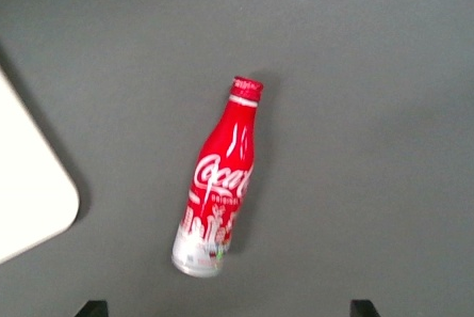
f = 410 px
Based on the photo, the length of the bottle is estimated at 0.186 m.
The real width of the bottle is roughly 0.050 m.
